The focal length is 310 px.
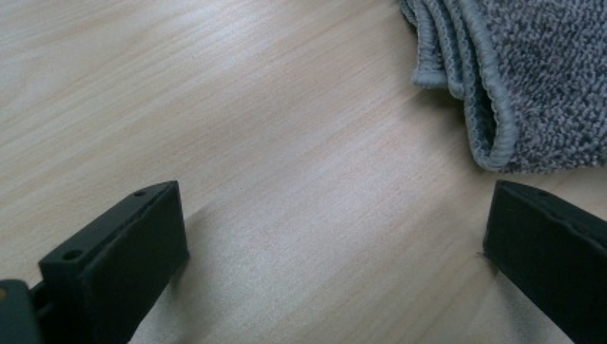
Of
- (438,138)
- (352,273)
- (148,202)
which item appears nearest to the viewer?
(148,202)

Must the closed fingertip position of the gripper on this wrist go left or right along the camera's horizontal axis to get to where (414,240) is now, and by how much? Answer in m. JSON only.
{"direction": "right", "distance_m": 0.026}

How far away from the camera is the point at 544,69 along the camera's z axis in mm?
98

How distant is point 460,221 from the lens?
0.336 ft

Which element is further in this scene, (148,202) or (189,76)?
(189,76)

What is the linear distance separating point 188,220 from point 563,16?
0.138 m

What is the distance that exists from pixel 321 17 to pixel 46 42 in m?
0.125

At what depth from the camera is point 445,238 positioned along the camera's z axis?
0.100 m

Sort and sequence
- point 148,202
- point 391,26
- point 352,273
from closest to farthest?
point 148,202
point 352,273
point 391,26

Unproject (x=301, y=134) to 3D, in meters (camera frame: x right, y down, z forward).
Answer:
(-0.001, -0.014, 0.117)

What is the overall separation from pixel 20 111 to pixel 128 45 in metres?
0.049

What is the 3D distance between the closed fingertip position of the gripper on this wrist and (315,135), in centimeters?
2.2

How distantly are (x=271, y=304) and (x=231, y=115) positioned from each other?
7.0 cm

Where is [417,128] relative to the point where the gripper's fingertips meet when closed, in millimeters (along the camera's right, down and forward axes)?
(34, -24, 5)

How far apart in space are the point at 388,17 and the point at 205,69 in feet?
0.290

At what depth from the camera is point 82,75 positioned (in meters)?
0.130

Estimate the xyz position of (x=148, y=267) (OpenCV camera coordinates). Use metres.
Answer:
(-0.035, 0.021, 0.070)

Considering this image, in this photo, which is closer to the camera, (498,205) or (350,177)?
(498,205)

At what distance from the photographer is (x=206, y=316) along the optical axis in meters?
0.089

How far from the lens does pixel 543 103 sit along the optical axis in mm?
100

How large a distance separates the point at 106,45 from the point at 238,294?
125 mm

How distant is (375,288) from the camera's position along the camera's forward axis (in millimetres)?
93

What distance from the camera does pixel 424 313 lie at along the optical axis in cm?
9.0

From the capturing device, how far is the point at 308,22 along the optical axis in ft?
0.475

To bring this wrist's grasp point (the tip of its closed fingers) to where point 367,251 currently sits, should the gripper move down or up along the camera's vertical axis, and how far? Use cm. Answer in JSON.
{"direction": "down", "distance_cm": 1.8}

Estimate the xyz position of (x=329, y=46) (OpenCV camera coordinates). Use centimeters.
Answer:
(1.2, -5.6, 13.8)
